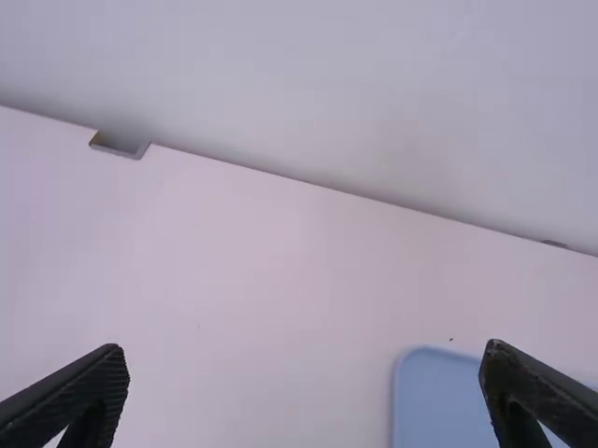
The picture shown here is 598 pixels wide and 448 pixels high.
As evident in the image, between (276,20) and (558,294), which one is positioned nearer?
(276,20)

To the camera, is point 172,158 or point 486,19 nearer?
point 486,19

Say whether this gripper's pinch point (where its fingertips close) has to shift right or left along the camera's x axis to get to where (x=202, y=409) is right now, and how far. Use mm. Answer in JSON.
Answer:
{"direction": "left", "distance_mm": 81}

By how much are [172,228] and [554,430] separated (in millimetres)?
374

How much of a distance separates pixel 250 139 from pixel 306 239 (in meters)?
0.143

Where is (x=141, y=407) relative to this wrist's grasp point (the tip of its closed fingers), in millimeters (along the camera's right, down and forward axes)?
(-127, 108, 195)

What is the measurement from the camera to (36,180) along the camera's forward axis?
1.294ft

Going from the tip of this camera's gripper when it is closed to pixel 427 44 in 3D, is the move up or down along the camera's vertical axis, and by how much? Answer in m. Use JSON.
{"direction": "up", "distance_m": 0.199}

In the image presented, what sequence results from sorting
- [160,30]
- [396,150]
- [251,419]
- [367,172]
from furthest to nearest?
[367,172]
[396,150]
[160,30]
[251,419]

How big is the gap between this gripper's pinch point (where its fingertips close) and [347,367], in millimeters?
264

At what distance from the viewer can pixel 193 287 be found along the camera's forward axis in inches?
14.01

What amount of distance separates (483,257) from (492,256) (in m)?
0.014

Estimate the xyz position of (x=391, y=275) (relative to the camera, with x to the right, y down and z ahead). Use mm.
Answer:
(101, 52, 406)

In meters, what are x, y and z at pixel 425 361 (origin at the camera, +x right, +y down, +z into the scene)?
(0.121, 0.128, 0.351)

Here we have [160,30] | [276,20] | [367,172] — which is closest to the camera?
[276,20]

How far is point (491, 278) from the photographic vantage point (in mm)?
428

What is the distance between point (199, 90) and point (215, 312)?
242 mm

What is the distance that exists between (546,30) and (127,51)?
394 millimetres

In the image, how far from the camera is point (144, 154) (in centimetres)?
44.4

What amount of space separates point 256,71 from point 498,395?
36.4 centimetres

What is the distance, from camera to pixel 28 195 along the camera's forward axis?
38.2 cm

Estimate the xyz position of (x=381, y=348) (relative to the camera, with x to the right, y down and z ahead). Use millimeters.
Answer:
(79, 117, 354)

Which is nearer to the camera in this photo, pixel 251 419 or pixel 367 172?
pixel 251 419

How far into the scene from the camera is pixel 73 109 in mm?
461

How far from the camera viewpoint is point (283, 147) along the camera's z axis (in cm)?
44.8

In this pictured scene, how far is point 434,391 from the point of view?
0.336 metres

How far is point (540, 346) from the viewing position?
386 millimetres
